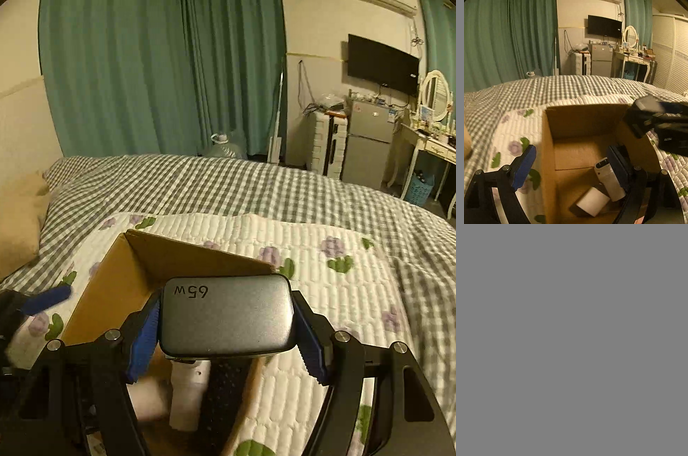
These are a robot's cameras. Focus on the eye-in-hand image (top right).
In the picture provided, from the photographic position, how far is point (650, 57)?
5.356ft

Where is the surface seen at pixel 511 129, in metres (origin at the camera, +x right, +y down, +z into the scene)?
(-0.197, 0.050, 0.276)

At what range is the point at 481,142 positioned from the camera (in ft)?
0.568

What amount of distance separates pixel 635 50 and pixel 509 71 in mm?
2537

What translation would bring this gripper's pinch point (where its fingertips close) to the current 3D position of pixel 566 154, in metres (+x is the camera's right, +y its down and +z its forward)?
(-0.016, 0.063, 0.116)

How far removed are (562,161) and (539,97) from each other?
27.0 cm

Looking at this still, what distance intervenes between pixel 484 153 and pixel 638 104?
0.311 metres

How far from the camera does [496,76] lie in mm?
1090

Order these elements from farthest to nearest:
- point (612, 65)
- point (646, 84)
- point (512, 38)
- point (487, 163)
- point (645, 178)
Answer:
point (612, 65) > point (512, 38) > point (646, 84) > point (487, 163) > point (645, 178)

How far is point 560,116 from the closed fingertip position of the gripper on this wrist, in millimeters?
101

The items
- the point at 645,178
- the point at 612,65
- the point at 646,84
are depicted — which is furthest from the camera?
the point at 612,65

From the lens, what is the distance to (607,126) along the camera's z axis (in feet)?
0.870

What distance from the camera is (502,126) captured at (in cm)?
26.9

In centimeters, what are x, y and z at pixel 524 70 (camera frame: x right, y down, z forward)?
(-107.4, -90.9, 194.4)

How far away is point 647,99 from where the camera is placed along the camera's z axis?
0.396 ft

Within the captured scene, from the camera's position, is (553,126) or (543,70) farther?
(543,70)

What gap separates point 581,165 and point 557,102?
0.742 feet

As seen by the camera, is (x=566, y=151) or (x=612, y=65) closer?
(x=566, y=151)

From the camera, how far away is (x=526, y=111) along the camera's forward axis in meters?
0.347

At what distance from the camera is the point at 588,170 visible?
0.711 ft

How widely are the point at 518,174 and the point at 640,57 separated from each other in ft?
8.037

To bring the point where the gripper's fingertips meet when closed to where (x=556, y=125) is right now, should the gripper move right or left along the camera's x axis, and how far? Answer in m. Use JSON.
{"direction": "left", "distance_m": 0.037}

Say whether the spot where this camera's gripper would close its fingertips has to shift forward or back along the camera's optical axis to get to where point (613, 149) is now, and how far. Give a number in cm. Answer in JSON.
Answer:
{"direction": "back", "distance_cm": 2.9}

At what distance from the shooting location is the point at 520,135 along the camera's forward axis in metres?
0.268

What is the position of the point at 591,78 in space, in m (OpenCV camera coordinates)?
(0.080, -0.166, 0.506)

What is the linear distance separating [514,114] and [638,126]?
361mm

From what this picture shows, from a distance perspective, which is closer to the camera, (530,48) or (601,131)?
(601,131)
